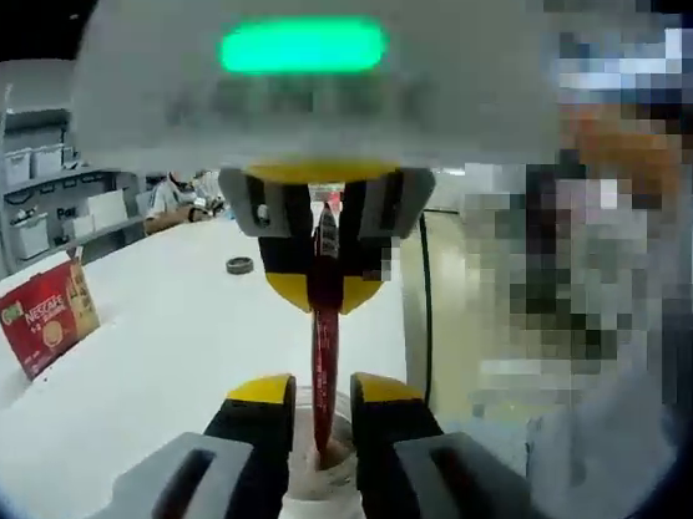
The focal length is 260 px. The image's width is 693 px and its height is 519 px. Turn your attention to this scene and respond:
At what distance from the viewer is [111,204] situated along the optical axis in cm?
160.7

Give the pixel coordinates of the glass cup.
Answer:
[315,482]

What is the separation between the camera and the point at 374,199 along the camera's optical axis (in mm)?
100

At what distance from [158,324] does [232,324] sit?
17.2 cm

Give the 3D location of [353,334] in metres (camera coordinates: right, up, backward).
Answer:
(0.013, -0.134, -0.460)

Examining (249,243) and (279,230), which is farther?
(249,243)

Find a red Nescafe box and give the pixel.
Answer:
[44,316]

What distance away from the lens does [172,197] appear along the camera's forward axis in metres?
1.317

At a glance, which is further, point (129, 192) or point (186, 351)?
point (129, 192)

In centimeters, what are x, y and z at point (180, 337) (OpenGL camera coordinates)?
(-31.1, -15.1, -40.9)

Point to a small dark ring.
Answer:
(238, 265)

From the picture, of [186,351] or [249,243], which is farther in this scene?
[249,243]

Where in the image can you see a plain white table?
(166,364)

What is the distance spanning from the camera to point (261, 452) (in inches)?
2.03

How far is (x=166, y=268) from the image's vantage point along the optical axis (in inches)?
28.10

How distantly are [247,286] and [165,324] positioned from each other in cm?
23.1

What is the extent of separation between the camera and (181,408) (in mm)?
263

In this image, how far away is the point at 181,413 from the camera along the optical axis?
0.836ft

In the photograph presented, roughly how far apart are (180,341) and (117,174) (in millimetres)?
2892

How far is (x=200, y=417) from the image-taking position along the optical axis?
0.258 metres

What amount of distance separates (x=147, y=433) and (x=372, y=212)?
0.373m
